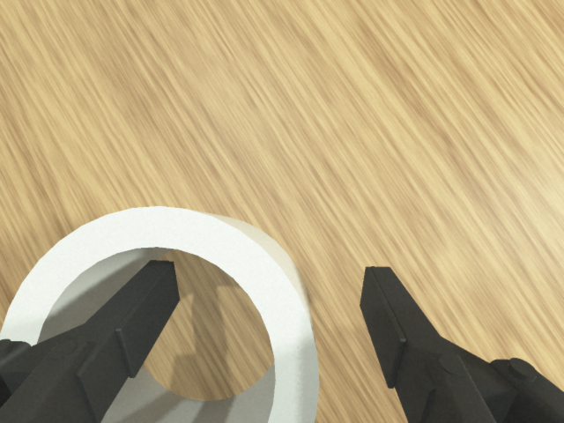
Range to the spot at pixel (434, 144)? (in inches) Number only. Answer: 5.0
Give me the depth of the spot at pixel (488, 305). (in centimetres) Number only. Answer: 11.9
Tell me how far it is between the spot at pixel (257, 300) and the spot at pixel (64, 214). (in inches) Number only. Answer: 4.8
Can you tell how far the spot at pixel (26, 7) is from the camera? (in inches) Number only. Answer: 5.7
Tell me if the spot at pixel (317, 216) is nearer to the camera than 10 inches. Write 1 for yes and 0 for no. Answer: 1
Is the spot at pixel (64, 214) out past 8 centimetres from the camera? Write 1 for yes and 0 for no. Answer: 1
